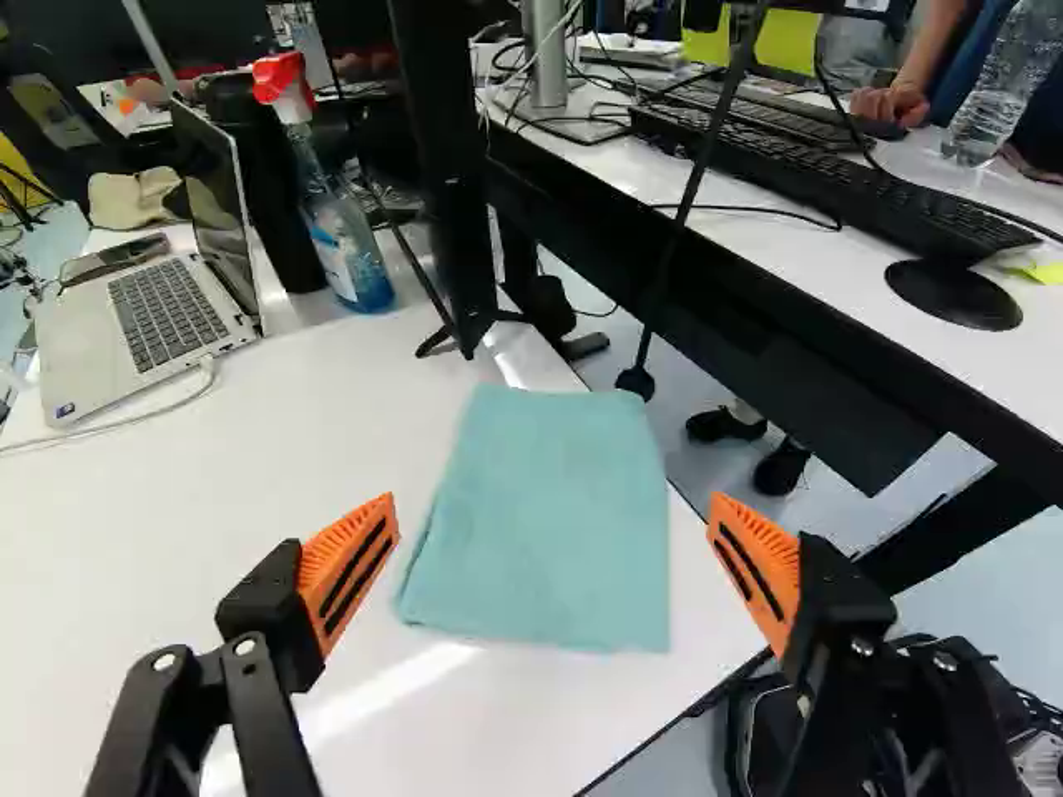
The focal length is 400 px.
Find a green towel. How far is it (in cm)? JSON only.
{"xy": [543, 540], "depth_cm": 31.4}
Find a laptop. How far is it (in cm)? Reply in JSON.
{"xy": [123, 331], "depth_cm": 49.6}
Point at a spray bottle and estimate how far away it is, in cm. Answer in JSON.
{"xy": [341, 233], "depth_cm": 46.5}
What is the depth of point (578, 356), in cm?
161.9
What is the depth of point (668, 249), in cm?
36.0
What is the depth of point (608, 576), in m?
0.297
